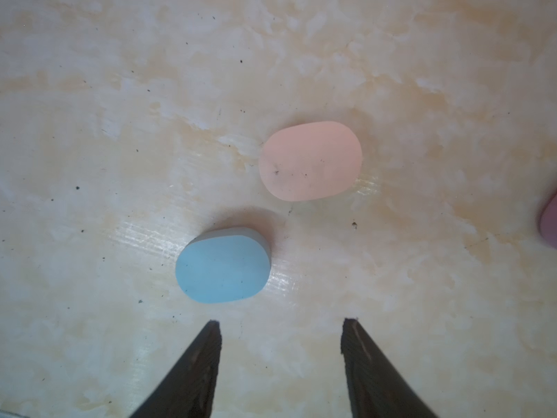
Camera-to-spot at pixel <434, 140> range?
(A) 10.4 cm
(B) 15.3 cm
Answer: (B)
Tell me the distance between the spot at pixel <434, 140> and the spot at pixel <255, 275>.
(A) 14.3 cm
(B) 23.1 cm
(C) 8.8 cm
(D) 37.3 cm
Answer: (A)
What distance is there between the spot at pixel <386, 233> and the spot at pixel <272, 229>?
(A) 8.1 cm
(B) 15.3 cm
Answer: (A)
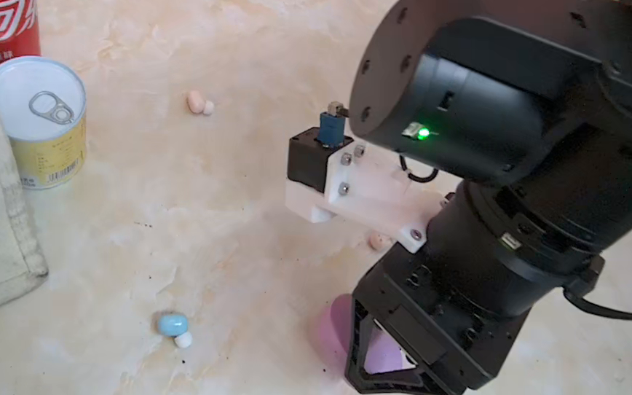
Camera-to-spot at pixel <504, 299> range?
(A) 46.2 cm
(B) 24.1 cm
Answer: (B)
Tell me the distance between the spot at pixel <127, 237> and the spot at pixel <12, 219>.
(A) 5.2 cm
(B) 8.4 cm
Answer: (B)
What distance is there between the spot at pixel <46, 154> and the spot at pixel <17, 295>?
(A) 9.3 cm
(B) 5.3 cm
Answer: (A)
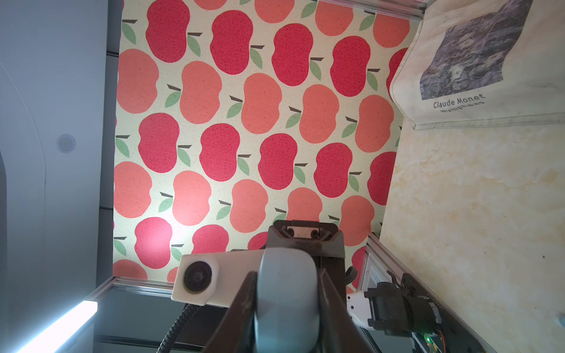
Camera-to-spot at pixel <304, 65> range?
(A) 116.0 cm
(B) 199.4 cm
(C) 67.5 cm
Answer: (C)
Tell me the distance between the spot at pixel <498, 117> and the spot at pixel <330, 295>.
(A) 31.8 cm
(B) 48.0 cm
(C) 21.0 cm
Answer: (B)
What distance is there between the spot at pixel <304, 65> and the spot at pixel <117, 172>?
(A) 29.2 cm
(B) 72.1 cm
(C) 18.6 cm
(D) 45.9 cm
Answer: (B)
